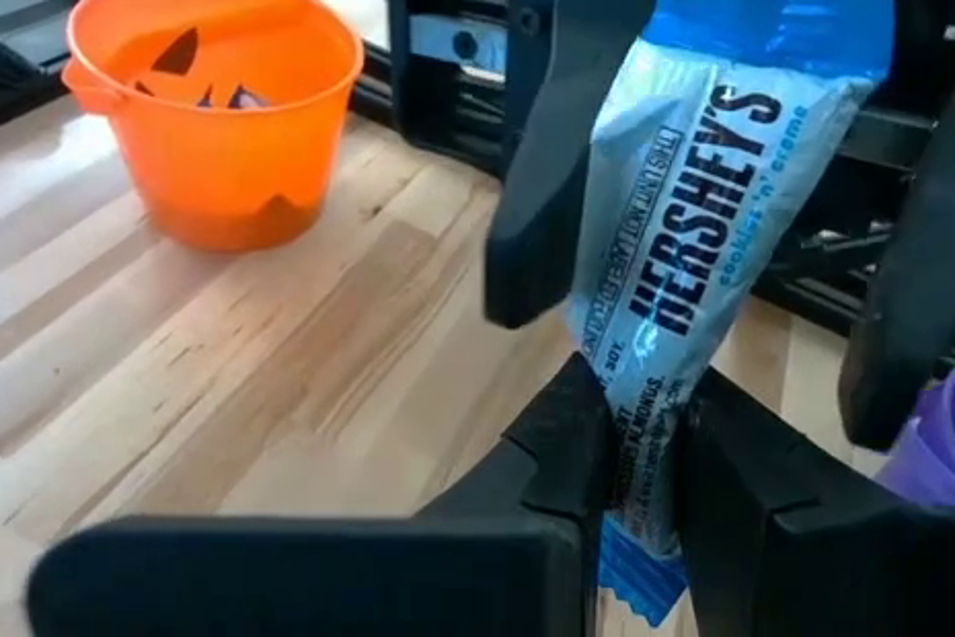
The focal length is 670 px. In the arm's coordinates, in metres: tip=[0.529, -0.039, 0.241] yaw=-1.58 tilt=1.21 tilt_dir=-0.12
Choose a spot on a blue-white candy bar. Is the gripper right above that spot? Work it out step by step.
Blue-white candy bar: pixel (705, 204)
Where the gripper would land: (636, 388)
Offset right in the picture ≈ -0.006 m (measured parallel to the ground, though from here the point appears right of the landing spot)
Offset up in the picture ≈ -0.004 m
Picture right, in the arm's axes = (cos(yaw), sin(yaw)) = (cos(-1.58), sin(-1.58)) = (-0.009, -1.000)
Picture up, in the arm's axes = (-sin(yaw), cos(yaw)) = (1.000, -0.009)
Move = offset right · picture right + offset up · picture up = -0.006 · (-0.009, -1.000) + (-0.004) · (1.000, -0.009) = (-0.004, 0.006) m
New position = tip + move = (0.529, -0.039) + (-0.004, 0.006) = (0.525, -0.033) m
Length of the move = √((-0.004)² + 0.006²) = 0.007 m
Lined up (within 0.02 m)? 0.007 < 0.02, so yes
